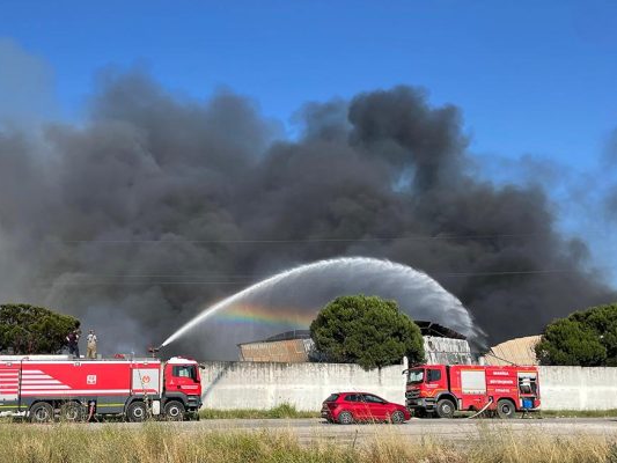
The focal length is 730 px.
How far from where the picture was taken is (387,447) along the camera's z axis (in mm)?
11575

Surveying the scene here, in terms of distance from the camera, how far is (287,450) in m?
11.7

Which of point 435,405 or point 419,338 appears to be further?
point 419,338

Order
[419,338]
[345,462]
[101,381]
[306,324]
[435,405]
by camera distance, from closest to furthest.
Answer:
[345,462], [101,381], [435,405], [419,338], [306,324]

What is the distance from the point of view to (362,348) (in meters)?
38.3

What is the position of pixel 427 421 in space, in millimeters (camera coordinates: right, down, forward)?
(4630, 7431, 28774)

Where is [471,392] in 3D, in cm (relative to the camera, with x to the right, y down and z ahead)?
(761, 756, 3467)

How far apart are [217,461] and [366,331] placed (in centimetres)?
2790

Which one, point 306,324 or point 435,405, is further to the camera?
point 306,324

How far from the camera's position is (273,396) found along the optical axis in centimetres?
3599

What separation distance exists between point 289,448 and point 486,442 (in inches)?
124

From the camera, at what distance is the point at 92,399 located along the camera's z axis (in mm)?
27678

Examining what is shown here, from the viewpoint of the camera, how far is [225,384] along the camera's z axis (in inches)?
1384

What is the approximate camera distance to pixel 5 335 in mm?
46933

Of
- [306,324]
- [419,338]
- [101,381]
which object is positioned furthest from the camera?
[306,324]

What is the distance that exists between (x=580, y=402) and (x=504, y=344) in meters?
22.1

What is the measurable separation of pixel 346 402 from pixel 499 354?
36287 millimetres

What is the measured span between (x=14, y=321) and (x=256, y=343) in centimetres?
1752

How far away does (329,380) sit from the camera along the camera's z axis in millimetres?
37149

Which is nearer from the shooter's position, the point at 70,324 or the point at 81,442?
the point at 81,442

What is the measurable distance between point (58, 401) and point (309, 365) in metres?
13.6

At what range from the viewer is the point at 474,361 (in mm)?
49111

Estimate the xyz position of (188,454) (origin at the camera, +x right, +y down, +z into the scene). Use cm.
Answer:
(-183, 340, 1100)
